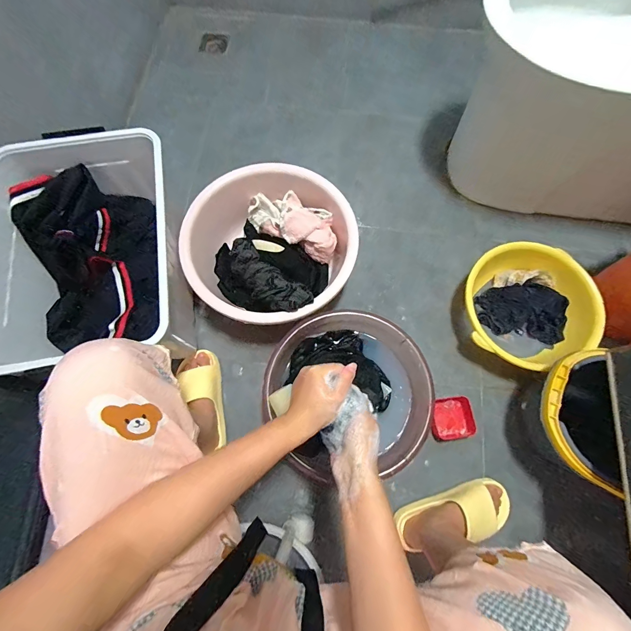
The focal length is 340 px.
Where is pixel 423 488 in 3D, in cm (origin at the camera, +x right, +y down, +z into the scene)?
(23.4, 37.3, 72.3)

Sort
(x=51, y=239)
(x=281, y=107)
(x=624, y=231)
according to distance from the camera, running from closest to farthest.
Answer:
1. (x=51, y=239)
2. (x=624, y=231)
3. (x=281, y=107)

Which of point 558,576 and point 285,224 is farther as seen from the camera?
point 285,224

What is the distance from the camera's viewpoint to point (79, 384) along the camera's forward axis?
1.090 feet

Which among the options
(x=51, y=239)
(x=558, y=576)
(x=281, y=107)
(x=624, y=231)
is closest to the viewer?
(x=558, y=576)

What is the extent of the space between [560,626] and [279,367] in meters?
0.519

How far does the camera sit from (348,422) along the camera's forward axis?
42.7 cm

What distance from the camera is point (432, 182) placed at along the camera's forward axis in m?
0.912

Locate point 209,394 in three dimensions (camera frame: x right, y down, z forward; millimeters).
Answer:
(-227, 171, 721)

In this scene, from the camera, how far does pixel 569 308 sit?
2.520 ft

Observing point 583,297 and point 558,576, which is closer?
point 558,576

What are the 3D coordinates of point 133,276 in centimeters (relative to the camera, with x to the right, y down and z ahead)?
(-44.1, -9.4, 81.3)

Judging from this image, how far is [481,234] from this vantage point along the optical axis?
85.7 centimetres

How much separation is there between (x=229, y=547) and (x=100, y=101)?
1140 mm

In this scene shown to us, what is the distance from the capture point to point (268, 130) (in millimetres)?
1002

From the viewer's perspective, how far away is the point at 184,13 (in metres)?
1.007

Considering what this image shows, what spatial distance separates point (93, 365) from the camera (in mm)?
340

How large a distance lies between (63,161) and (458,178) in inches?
34.66

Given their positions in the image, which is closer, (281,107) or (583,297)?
(583,297)

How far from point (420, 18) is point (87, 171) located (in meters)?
1.092

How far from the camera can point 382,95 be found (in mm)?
1018

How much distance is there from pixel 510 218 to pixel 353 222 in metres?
0.429

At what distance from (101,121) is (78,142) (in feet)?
1.386
